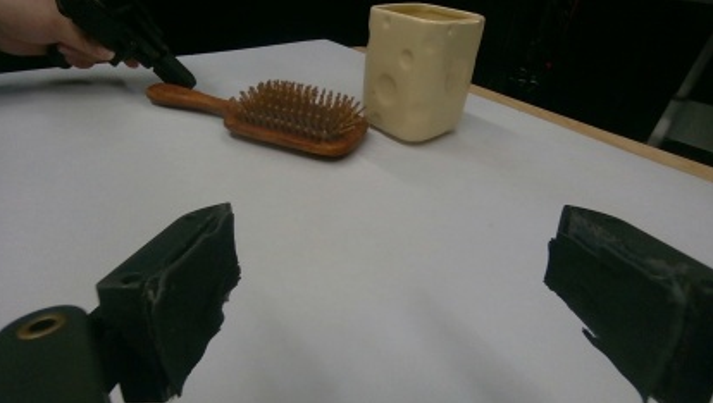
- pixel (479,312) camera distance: 20cm
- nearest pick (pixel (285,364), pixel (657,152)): pixel (285,364)
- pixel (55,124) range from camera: 34cm
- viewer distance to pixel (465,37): 32cm
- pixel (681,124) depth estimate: 139cm
